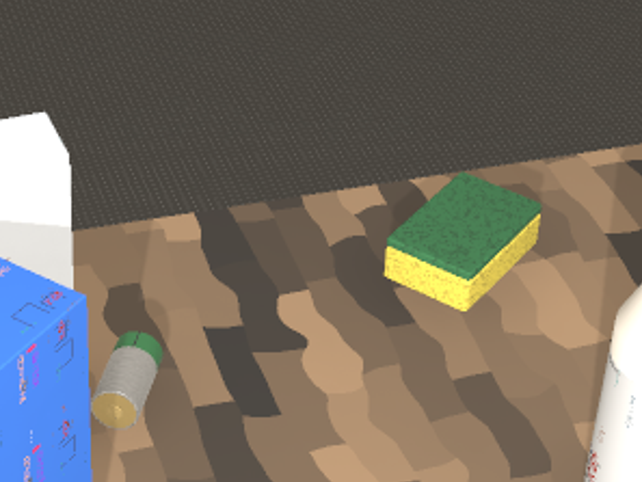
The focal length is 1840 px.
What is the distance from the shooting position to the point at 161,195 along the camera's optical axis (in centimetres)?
226.5

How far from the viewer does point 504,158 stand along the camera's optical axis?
2.370 metres

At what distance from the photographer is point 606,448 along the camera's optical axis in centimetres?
88.9

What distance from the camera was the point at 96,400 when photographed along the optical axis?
0.944 meters

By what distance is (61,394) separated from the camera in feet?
2.607

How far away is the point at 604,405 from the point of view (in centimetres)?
88.3

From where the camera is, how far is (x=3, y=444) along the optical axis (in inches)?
30.14

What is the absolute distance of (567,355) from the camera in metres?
1.023

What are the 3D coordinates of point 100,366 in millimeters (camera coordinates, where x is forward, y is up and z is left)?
(993, -68, 119)

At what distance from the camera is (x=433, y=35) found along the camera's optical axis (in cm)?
260.9
